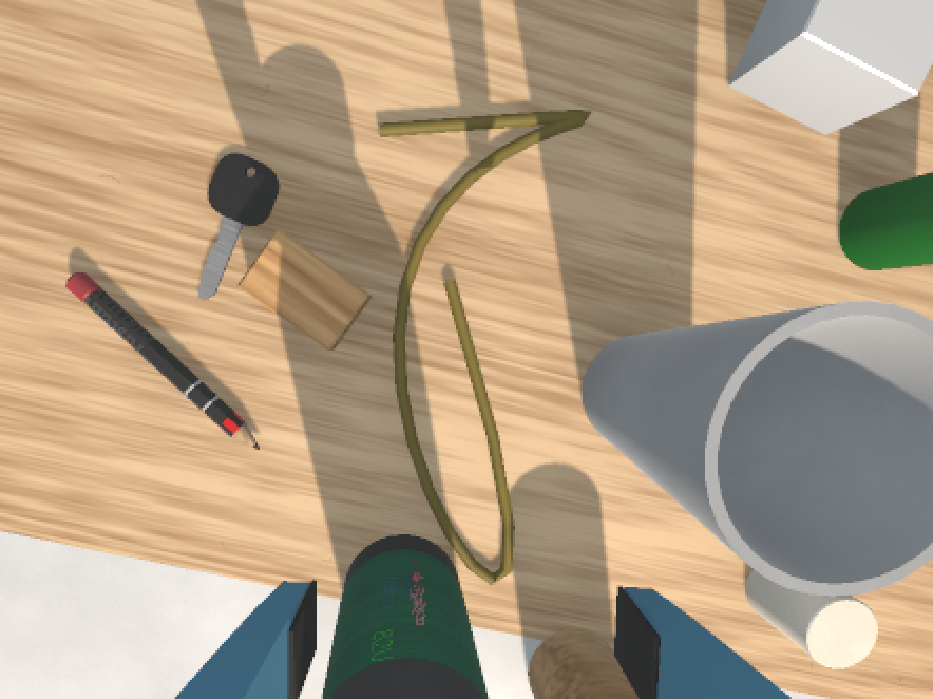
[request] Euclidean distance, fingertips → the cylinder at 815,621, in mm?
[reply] 160
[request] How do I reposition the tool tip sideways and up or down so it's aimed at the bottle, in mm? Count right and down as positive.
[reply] (-15, +19)
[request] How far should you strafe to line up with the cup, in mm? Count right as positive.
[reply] +108
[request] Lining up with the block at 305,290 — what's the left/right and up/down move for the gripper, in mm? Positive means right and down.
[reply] (-53, -83)
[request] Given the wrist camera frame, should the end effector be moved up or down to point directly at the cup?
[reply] up
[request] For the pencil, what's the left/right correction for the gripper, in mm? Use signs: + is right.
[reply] -112
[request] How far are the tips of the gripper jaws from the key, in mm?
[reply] 166
